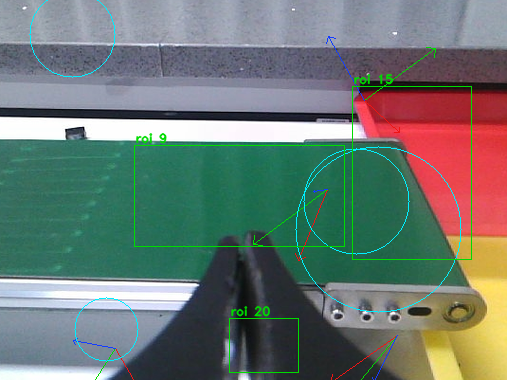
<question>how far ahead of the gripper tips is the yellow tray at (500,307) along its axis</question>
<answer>15.6 cm</answer>
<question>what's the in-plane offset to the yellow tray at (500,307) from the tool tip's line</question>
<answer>right by 16.6 cm, then down by 13.9 cm</answer>
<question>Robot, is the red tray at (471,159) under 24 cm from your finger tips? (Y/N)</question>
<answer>N</answer>
